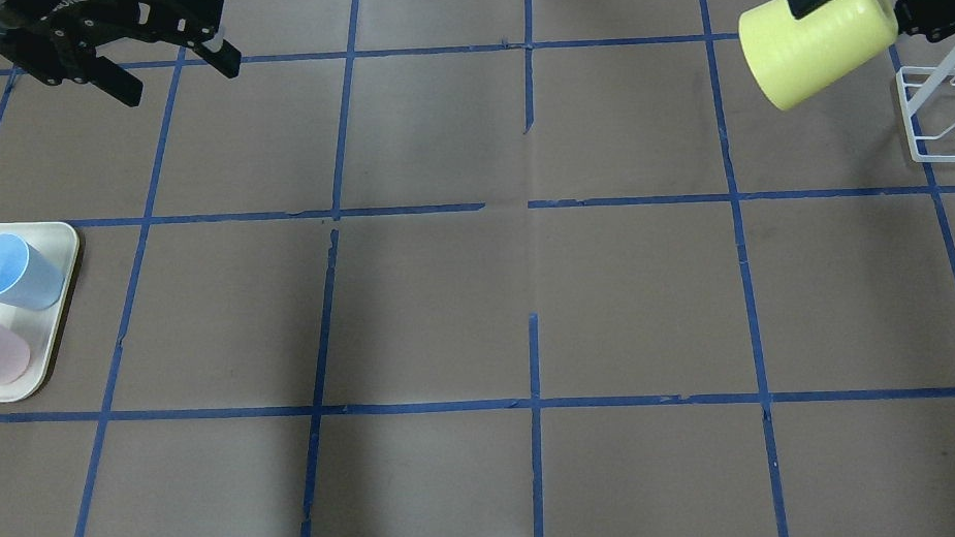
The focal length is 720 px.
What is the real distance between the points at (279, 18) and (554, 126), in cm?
43.7
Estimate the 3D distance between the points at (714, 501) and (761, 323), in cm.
19.9
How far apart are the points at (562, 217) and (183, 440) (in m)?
0.493
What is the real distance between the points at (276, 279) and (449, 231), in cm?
21.4
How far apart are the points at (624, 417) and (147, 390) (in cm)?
53.3
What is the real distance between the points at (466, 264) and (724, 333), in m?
0.305
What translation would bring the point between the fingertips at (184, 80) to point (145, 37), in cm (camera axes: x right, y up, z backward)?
0.7, 1.4, 6.9
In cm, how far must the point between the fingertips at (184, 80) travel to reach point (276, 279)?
38.4
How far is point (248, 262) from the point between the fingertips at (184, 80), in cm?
39.0
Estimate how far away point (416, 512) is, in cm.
74.6
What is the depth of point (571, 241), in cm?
86.2
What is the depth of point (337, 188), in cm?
90.8
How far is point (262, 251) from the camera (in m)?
0.877
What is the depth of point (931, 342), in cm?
79.3
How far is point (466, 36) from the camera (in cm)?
99.3
